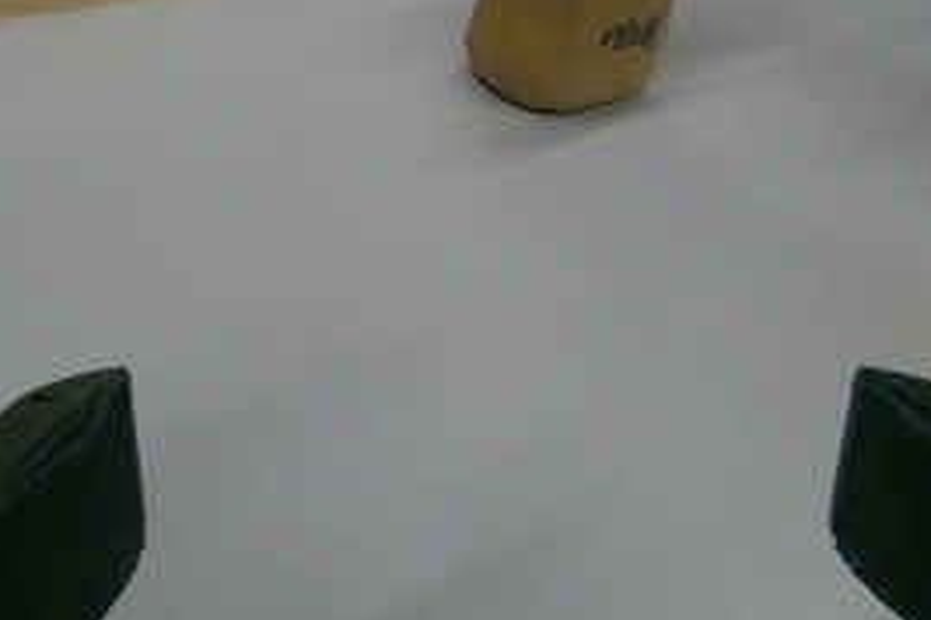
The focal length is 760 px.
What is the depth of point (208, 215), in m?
0.247
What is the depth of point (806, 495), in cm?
18.6
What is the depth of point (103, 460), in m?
0.081
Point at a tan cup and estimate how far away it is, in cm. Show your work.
Pixel: (568, 22)
Edge pixels: (470, 22), (666, 22)
Apparent span = 666 - 470 = 196 px
Physical span: about 7.9 cm
Distance from the camera = focal length * physical span / apparent span = 760 * 7.9 / 196 = 30.6 cm
